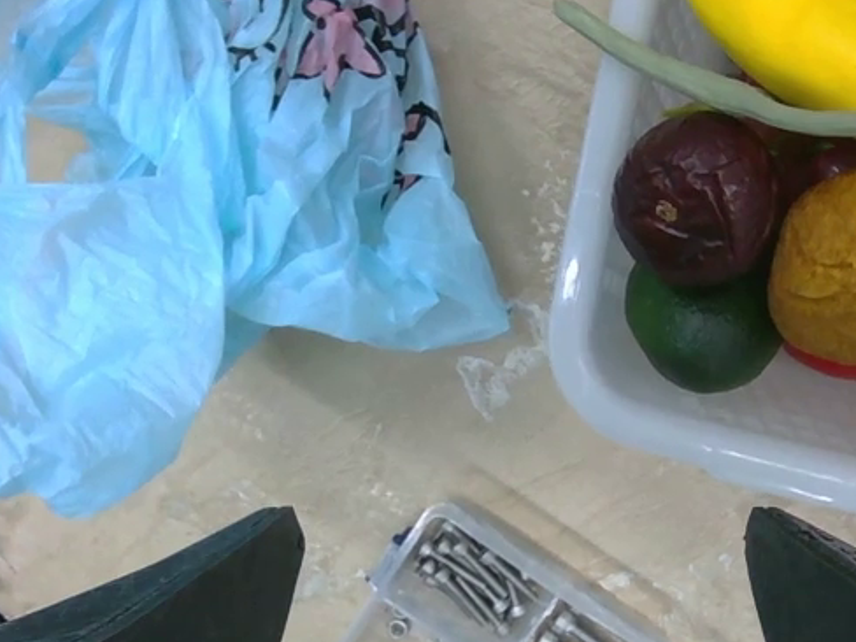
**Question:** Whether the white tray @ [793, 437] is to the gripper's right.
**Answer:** Yes.

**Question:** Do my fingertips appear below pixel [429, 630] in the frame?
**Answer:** No.

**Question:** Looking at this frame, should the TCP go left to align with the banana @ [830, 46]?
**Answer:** No.

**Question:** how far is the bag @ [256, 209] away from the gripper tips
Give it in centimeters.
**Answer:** 15.8

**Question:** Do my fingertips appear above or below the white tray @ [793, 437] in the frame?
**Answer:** Below.

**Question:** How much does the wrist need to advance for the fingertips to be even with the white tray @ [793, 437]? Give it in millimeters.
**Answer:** 86

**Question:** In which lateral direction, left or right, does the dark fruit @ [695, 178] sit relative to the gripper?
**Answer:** right

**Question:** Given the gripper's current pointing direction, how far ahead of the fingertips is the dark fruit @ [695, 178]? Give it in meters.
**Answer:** 0.110

